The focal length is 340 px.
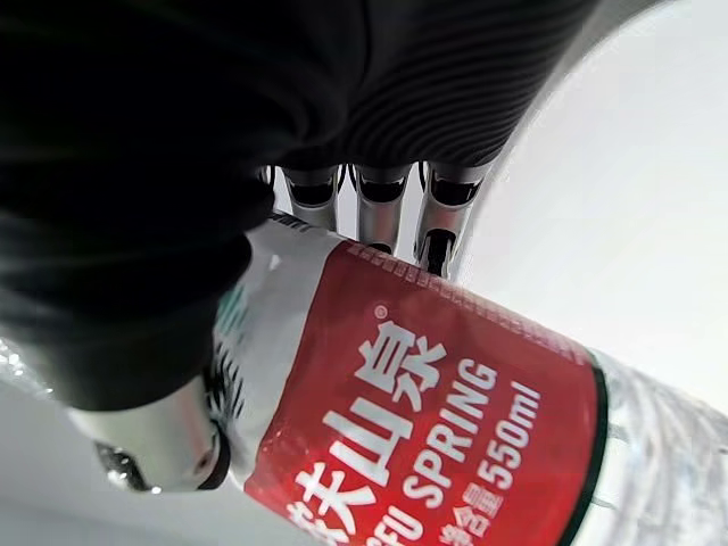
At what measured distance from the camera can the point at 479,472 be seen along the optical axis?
0.076 m

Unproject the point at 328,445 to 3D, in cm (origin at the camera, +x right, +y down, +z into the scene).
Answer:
(-0.6, 3.7, 8.0)

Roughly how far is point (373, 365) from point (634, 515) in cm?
6.5

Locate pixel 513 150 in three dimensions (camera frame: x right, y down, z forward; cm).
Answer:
(23.7, -20.3, 51.1)

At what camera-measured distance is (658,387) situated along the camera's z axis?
0.090 meters

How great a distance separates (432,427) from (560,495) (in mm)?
30

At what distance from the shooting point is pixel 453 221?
0.422 feet

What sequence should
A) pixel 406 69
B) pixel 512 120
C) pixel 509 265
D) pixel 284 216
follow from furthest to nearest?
pixel 509 265, pixel 284 216, pixel 512 120, pixel 406 69

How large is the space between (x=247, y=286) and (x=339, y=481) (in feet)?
0.171

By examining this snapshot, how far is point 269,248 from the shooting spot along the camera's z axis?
0.311ft

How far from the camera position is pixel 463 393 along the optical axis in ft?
0.268

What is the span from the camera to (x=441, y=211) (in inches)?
4.79

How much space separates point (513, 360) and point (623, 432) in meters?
0.028

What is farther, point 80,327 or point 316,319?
point 316,319

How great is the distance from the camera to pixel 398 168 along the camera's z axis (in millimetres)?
89

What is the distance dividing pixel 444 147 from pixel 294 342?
2.23 inches

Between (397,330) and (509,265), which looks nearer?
(397,330)

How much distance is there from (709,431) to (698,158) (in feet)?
1.215

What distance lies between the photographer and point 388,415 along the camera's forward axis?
0.080 m

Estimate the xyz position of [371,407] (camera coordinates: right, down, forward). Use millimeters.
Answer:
(4, 28, 81)

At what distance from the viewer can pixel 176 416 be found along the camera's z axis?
0.226 feet

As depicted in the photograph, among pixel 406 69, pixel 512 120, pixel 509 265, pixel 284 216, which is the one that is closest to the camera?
pixel 406 69
